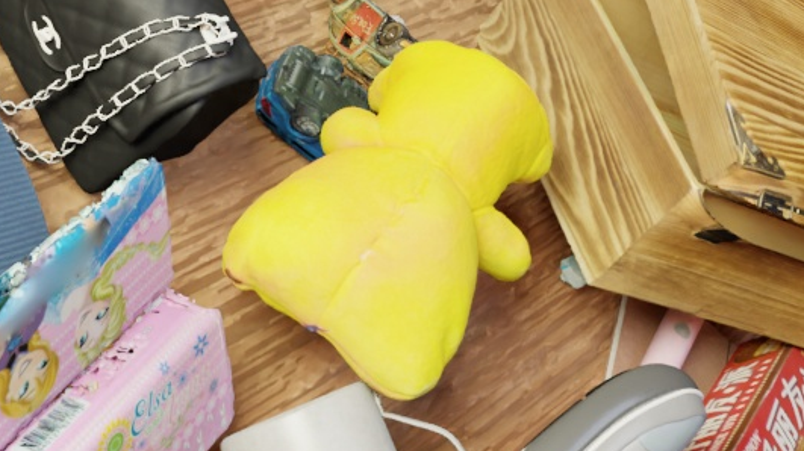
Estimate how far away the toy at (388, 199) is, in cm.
71.6
